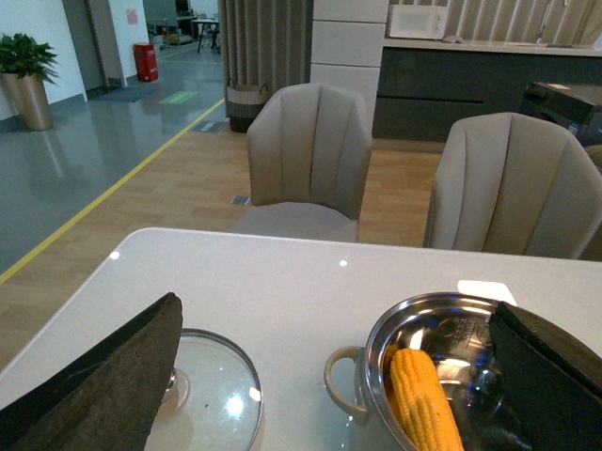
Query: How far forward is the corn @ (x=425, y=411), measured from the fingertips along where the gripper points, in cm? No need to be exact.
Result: 14 cm forward.
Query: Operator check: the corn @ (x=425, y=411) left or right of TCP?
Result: I'm going with right.
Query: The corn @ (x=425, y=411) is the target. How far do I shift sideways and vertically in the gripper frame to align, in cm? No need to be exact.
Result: Move the gripper 11 cm right and 25 cm down.
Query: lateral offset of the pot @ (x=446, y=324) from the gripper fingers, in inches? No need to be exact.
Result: For the pot @ (x=446, y=324): 6 in right.
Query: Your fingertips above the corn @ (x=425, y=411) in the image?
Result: Yes.
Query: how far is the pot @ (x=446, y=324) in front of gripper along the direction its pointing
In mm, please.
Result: Looks like 238 mm.
